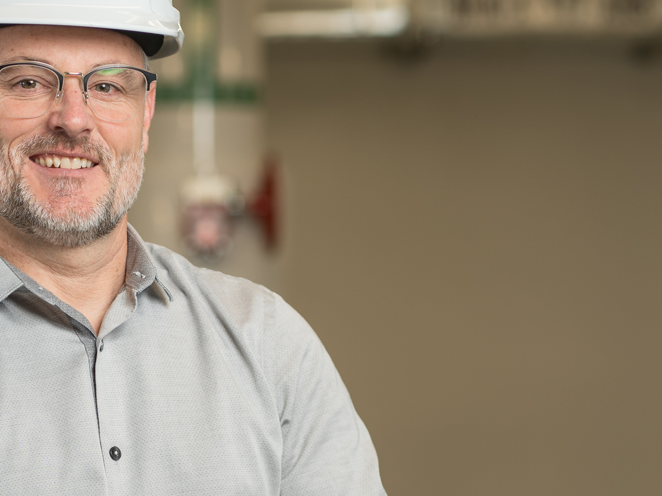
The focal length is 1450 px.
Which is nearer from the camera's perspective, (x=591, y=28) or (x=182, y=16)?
(x=182, y=16)

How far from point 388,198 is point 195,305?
4192 millimetres

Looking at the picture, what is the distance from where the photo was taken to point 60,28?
1.51m

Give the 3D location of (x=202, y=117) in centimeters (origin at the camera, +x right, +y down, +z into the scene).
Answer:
(-35, -35, 391)

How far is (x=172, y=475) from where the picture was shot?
1514mm

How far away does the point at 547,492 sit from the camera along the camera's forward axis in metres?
5.74

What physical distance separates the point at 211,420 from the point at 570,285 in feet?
14.5

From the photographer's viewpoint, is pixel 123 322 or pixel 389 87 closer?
pixel 123 322

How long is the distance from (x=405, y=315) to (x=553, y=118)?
983 mm

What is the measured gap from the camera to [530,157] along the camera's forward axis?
585 cm

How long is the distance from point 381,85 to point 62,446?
444 cm

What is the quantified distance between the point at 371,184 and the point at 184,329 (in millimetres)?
4202

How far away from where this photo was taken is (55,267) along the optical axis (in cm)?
156

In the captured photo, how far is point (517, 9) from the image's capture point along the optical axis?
536cm

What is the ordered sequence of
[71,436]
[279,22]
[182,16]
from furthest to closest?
[279,22]
[182,16]
[71,436]

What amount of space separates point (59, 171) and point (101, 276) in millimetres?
141

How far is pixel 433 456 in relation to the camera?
5.73 m

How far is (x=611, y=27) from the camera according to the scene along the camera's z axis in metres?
5.38

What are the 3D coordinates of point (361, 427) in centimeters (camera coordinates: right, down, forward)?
(3, 20, 163)

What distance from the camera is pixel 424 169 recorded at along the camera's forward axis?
5815 mm

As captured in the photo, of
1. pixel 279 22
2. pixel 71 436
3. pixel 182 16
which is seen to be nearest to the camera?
pixel 71 436

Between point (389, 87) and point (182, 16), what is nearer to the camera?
point (182, 16)

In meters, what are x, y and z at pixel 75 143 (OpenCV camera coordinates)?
(-0.27, -0.11, 1.50)
